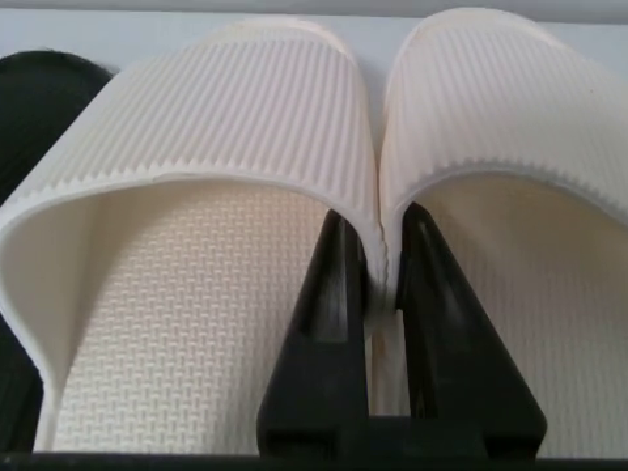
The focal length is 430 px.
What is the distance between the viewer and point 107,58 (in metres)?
0.30

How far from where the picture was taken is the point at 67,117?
0.20 m

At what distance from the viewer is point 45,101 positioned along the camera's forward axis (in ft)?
0.66

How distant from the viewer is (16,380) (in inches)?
6.71

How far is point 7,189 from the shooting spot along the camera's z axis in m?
0.15

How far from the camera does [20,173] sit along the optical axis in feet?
0.53

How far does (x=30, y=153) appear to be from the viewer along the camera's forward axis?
17.1cm

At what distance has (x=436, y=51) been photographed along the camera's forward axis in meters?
0.14
